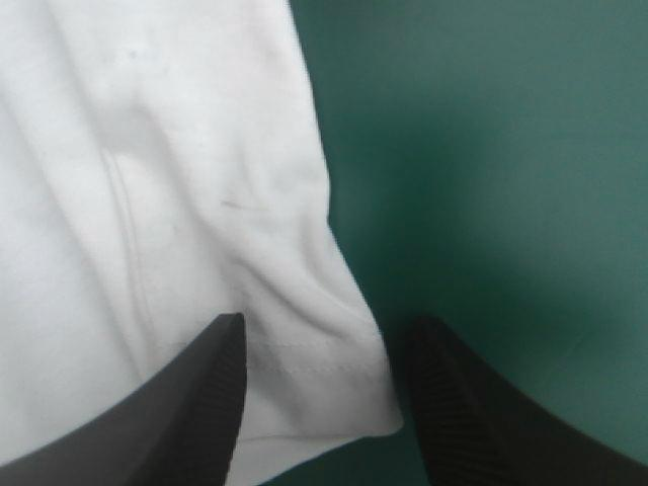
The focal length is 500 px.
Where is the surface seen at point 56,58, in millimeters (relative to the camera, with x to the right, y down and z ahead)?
(-63, -38, 119)

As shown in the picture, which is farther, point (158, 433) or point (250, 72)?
point (250, 72)

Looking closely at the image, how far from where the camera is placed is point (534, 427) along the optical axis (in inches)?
2.94

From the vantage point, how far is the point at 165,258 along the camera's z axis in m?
0.12

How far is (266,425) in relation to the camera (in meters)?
0.12

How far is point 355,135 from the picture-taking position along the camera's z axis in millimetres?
116

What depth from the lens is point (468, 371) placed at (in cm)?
9.2

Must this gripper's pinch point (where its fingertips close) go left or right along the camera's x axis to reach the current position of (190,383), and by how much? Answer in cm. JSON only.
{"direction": "left", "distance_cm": 2.4}

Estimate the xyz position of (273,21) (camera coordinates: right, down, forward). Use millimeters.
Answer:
(-11, -43, 110)

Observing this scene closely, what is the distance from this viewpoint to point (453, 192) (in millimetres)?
114

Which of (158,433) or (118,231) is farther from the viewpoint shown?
(118,231)

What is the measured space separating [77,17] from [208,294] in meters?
0.07

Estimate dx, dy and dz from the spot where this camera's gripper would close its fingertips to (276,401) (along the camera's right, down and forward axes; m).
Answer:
(-0.013, 0.013, 0.001)

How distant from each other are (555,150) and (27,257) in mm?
126

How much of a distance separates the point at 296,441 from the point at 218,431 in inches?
1.38

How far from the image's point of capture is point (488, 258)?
115 millimetres

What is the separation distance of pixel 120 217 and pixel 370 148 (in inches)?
2.43

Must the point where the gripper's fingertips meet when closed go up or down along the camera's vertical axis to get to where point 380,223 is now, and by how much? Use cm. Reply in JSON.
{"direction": "up", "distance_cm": 3.1}

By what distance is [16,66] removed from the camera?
0.12m

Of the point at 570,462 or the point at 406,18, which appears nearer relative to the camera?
the point at 570,462

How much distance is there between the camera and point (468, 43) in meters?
0.11

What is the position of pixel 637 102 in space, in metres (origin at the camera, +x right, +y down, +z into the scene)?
(0.065, -0.024, 0.105)

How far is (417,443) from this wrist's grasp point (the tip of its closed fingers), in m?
0.03

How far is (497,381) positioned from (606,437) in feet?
0.16

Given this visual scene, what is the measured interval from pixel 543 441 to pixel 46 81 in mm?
125
